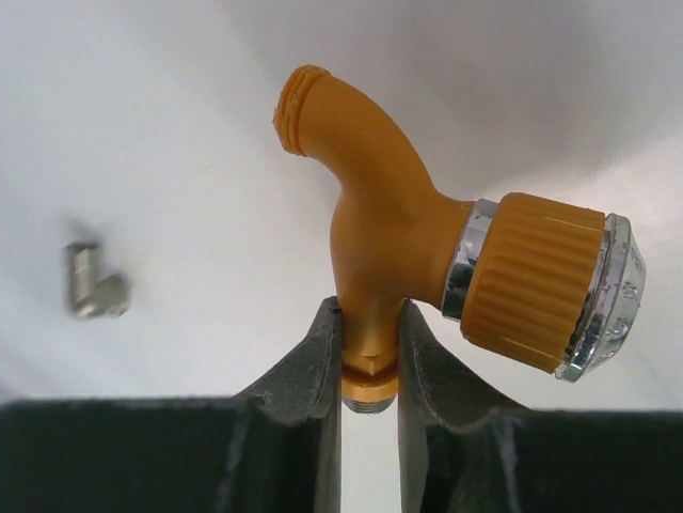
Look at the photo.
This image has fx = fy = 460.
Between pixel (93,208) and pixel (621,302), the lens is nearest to pixel (621,302).
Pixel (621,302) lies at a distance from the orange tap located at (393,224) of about 50 millimeters.
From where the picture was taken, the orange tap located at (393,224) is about 103 millimeters away.
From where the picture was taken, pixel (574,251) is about 90 millimeters away.
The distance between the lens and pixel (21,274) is 379 millimeters.
